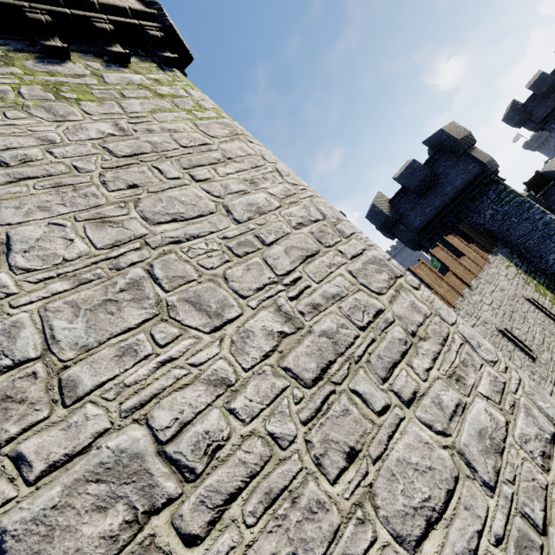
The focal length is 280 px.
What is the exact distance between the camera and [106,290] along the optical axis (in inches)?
96.3

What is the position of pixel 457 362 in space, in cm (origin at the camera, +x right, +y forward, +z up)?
(207, 319, -97)

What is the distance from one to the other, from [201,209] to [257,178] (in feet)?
4.00

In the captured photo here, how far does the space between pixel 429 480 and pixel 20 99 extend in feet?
20.8

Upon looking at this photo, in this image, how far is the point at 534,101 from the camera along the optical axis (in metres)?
24.7

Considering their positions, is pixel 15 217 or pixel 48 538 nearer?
pixel 48 538

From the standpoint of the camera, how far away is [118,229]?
2.88m

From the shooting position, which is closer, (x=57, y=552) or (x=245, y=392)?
(x=57, y=552)

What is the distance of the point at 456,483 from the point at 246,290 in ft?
8.22

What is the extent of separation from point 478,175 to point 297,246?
16680mm

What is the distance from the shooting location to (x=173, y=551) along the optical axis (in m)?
1.61

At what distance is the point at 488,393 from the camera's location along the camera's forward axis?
10.0ft

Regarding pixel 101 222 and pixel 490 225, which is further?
pixel 490 225

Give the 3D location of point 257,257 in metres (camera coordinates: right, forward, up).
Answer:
(-0.23, 3.24, 0.24)

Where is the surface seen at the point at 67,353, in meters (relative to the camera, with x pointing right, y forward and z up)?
(-1.56, 2.06, -0.56)

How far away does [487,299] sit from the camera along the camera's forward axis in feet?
37.6

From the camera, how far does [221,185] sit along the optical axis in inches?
152

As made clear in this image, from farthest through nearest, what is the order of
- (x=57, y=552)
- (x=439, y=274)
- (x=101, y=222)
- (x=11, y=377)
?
(x=439, y=274), (x=101, y=222), (x=11, y=377), (x=57, y=552)

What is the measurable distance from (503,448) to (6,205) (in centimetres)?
533

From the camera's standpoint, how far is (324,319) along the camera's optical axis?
9.78ft

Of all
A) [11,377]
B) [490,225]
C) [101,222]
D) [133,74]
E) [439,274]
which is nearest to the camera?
[11,377]

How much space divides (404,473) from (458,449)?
0.67 metres

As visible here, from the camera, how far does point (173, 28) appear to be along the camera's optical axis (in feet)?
19.7
